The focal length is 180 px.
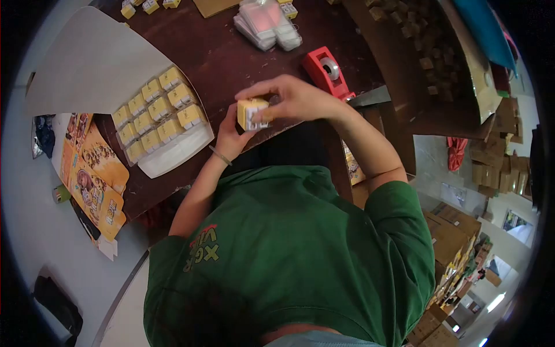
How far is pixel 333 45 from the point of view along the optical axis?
15.46 inches

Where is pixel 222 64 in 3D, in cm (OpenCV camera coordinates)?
(-12.7, -26.2, 37.3)

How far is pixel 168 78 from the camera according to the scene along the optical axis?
293 millimetres

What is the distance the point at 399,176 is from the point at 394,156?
4.3cm

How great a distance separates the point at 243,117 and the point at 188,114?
13.4cm

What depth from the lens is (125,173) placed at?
391mm

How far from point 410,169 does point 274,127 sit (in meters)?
0.743

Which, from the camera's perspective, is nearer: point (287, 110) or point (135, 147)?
point (287, 110)

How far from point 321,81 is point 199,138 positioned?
1.070 feet

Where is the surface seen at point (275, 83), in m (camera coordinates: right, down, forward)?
(0.004, -0.125, 0.238)

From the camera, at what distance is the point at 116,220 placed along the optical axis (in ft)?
1.322

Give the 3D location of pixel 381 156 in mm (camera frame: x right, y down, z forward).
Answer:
(197, -25, 282)

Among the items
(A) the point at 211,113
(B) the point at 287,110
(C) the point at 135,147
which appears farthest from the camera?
(A) the point at 211,113

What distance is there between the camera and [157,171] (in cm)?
38.2

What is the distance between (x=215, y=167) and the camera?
36.7 cm

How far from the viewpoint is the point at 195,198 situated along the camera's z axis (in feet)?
1.186

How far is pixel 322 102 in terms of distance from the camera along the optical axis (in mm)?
236

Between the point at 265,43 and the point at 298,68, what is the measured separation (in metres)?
0.109

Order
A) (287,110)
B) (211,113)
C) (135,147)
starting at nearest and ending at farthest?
(287,110)
(135,147)
(211,113)

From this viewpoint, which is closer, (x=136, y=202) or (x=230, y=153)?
(x=230, y=153)

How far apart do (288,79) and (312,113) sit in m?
0.062

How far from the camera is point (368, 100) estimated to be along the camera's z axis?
105.8cm
